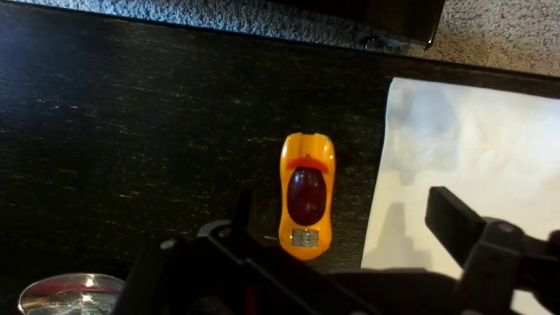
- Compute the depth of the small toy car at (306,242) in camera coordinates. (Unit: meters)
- It's about 0.177 meters away.
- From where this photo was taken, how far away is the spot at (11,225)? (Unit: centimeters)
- Around 20.9 centimeters.
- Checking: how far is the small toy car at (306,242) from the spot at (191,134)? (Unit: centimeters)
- Estimated: 9.3 centimeters.
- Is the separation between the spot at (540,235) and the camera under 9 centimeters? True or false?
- False
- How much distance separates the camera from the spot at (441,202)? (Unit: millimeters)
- 146 millimeters, roughly.
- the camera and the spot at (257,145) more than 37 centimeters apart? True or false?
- False
